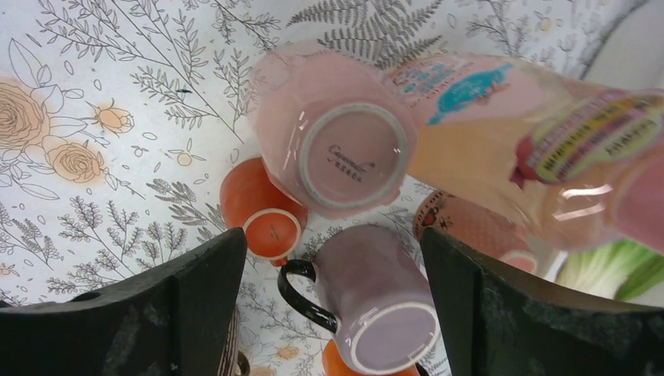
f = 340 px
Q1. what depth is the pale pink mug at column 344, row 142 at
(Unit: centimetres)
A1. 13.4

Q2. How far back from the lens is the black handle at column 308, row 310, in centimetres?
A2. 24.0

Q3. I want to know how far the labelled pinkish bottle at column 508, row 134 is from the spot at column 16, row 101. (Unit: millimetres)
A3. 261

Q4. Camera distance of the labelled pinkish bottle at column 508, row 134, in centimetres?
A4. 13.0

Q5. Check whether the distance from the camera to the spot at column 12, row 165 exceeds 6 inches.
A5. Yep.

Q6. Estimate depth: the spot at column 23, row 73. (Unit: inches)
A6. 7.5

